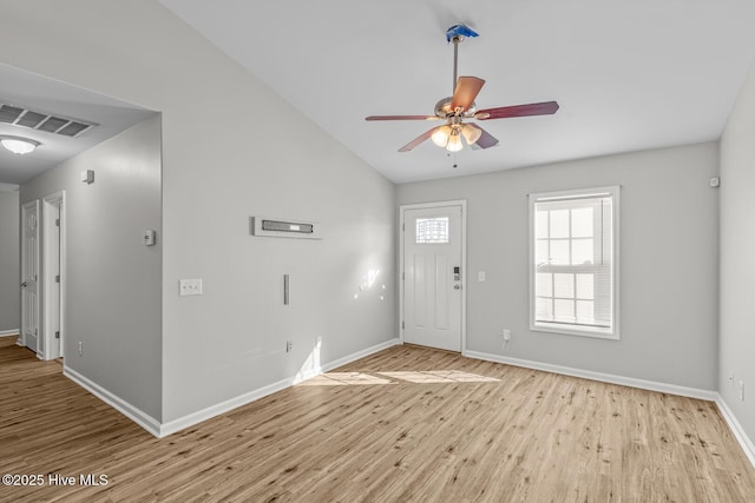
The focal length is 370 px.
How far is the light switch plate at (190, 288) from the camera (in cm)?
293.4
